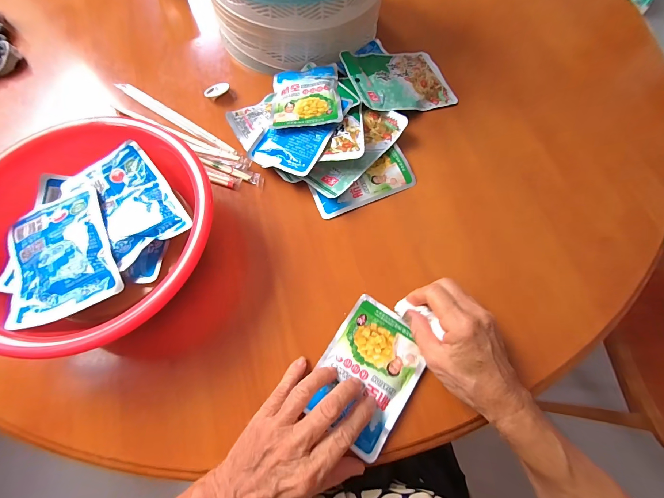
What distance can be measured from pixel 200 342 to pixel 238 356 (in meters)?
0.04

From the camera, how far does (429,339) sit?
26.8 centimetres

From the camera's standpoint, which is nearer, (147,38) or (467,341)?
(467,341)

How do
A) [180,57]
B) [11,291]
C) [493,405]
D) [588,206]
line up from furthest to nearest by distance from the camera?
[180,57] > [588,206] > [11,291] > [493,405]

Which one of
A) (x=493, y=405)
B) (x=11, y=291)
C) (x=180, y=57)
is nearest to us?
(x=493, y=405)

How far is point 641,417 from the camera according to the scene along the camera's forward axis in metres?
0.60

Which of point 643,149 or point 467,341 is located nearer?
point 467,341

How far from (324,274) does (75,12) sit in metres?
0.62

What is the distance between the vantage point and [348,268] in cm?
32.9

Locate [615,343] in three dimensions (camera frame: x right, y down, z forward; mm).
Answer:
(607, 202, 631)

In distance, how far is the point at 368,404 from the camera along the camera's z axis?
0.26 m

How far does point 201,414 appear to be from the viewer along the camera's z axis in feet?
0.92

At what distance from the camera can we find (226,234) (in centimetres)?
33.6

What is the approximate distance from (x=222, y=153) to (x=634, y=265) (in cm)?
49.9

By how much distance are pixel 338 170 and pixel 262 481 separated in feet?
1.01

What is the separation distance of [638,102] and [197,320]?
64.4cm

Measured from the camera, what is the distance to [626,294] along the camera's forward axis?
32.4 cm

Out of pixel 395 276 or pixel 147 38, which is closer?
pixel 395 276

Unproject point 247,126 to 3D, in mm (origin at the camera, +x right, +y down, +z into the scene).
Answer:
(-112, -164, 394)

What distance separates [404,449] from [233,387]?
17.1 cm

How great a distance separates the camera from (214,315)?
0.31m

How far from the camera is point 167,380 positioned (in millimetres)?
288

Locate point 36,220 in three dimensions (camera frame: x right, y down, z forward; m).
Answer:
(-0.292, -0.028, 0.291)
